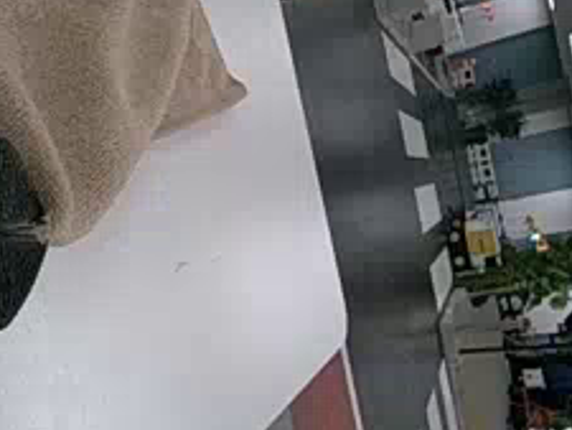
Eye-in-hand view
(1) Compute the depth of the surface at (316,75) in camera coordinates. Reply in plain English.
Solution: 378 centimeters from the camera.
(2) Which one is closer to the lens, the surface at (479,263) or the surface at (329,181), in this image? Reply in plain English.
Solution: The nearer one is the surface at (329,181).
(3) camera to the surface at (336,393) distance pls
Reply in plain English.
Solution: About 297 centimeters from the camera.
(4) Give an estimate of the distance between the surface at (479,263) and the surface at (334,403). Reply in plain English.
Solution: Estimated: 612 centimeters.
(5) The surface at (441,304) is how far from the camera? Reply in plain English.
Solution: About 711 centimeters.
(6) Would you say the surface at (336,380) sits under 180 centimeters away from the camera?
Solution: No
(7) If you stretched a string from the surface at (336,380) straight to the surface at (336,393), how long would it be? Reply in plain English.
Solution: Around 7 centimeters, point to point.
(8) What's the distance to the surface at (334,403) from the camera position? Reply in plain English.
Solution: Close to 291 centimeters.
